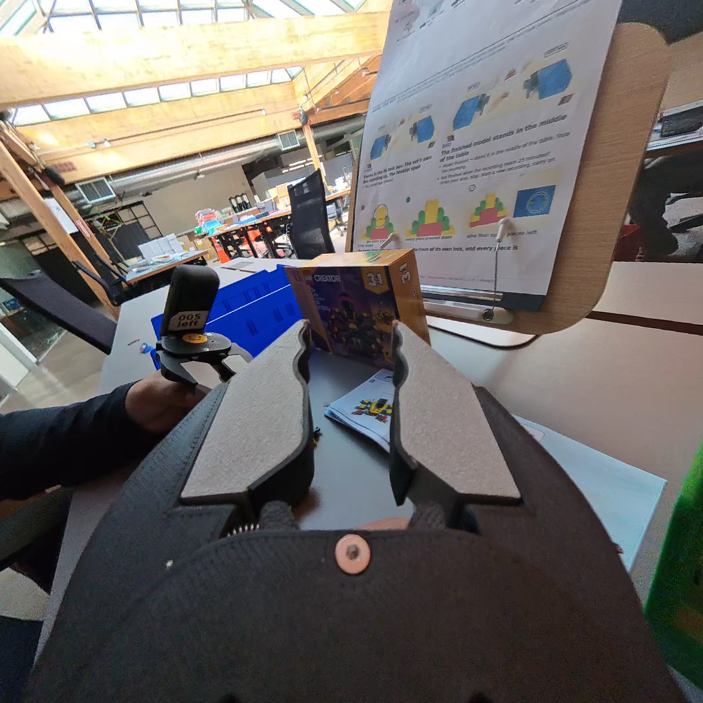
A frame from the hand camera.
Comparing how far the spot at pixel (548, 496) and the spot at pixel (309, 496) are from the camera, the farther is the spot at pixel (309, 496).
The distance from the camera to the spot at pixel (164, 672) comes out to 3.8 cm.
The spot at pixel (239, 477) has a depth from the camera of 6.6 cm.
The image puts the spot at pixel (424, 372) at a depth of 9.9 cm.
Looking through the camera, the spot at pixel (112, 14) is about 420.3 cm away.
A straight line from the spot at pixel (112, 14) to the spot at pixel (424, 372) would be 719.3 cm long.
Straight-line distance, the spot at pixel (548, 496) to the spot at pixel (239, 477): 6.7 cm.
